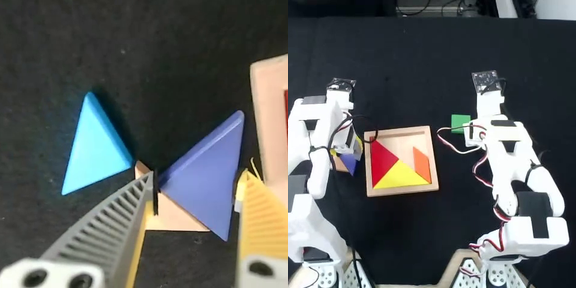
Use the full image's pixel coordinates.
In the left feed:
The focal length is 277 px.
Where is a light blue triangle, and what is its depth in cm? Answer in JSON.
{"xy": [95, 146], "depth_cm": 10.9}
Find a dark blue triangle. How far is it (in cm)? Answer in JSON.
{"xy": [205, 177], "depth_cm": 11.8}
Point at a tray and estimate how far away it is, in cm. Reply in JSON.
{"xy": [269, 130], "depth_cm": 11.1}
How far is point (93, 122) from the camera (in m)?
0.105
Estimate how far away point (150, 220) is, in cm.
13.5
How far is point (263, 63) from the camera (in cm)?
10.1
